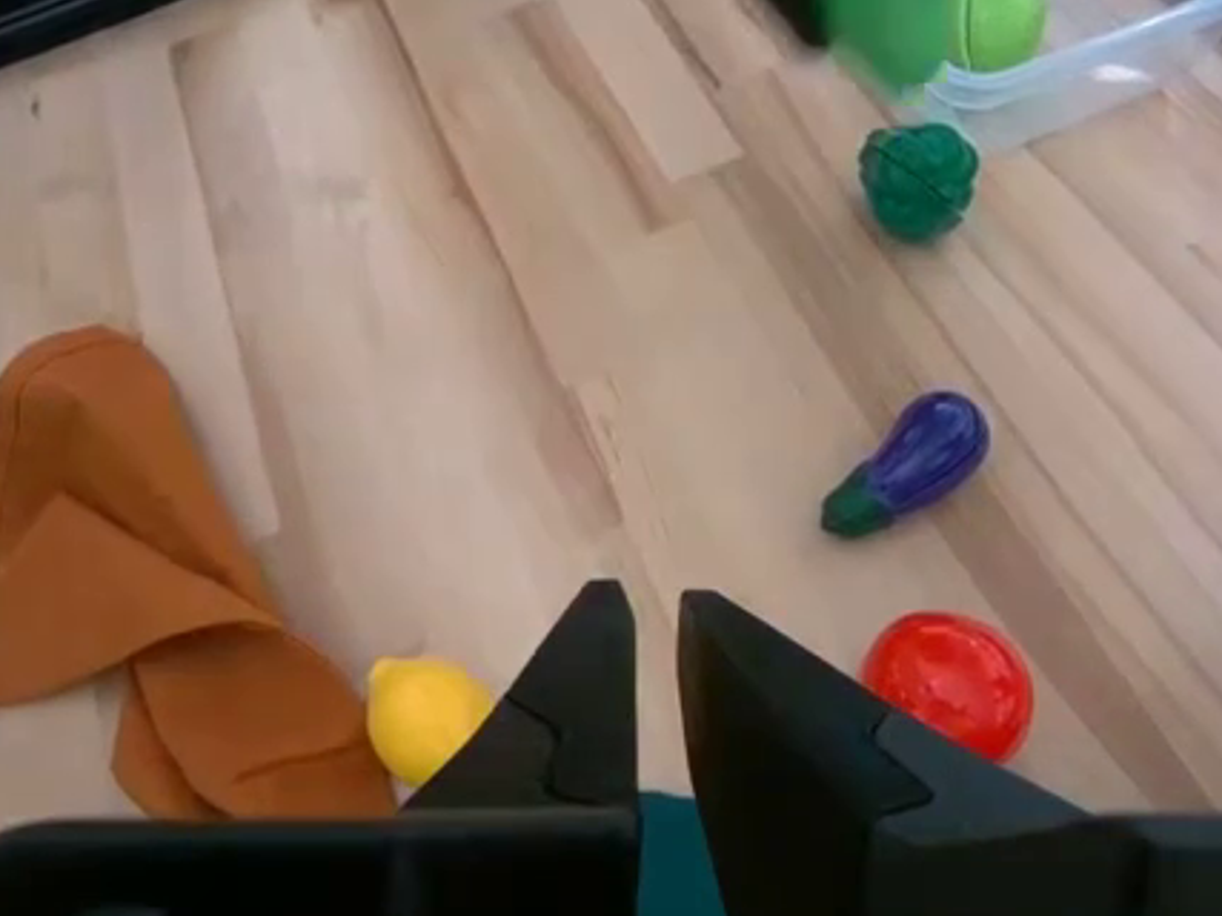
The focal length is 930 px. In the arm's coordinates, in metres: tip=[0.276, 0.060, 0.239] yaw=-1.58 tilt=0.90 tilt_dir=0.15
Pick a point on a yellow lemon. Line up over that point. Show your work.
Yellow lemon: pixel (427, 699)
Where the gripper would land: (721, 877)
Offset right in the picture ~ -0.095 m
Offset up in the picture ~ 0.055 m
Picture right, in the arm's axes = (cos(yaw), sin(yaw)) = (cos(-1.58), sin(-1.58)) = (-0.009, -1.000)
Picture up, in the arm's axes = (-sin(yaw), cos(yaw)) = (1.000, -0.009)
Move = offset right * picture right + offset up * picture up = -0.095 * (-0.009, -1.000) + 0.055 * (1.000, -0.009) = (0.056, 0.095) m
New position = tip + move = (0.276, 0.060) + (0.056, 0.095) = (0.332, 0.155) m
Length of the move = sqrt(0.056**2 + 0.095**2) = 0.110 m
Lined up already (within 0.02 m)? 0.110 >= 0.02, so no
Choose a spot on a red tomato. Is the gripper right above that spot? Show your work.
Red tomato: pixel (942, 665)
Where the gripper would land: (721, 877)
Offset right in the picture ~ 0.079 m
Offset up in the picture ~ 0.059 m
Picture right, in the arm's axes = (cos(yaw), sin(yaw)) = (cos(-1.58), sin(-1.58)) = (-0.009, -1.000)
Picture up, in the arm's axes = (-sin(yaw), cos(yaw)) = (1.000, -0.009)
Move = offset right * picture right + offset up * picture up = 0.079 * (-0.009, -1.000) + 0.059 * (1.000, -0.009) = (0.058, -0.080) m
New position = tip + move = (0.276, 0.060) + (0.058, -0.080) = (0.334, -0.020) m
Length of the move = sqrt(0.058**2 + (-0.080)**2) = 0.099 m
Lined up (within 0.02 m)? 0.099 >= 0.02, so no
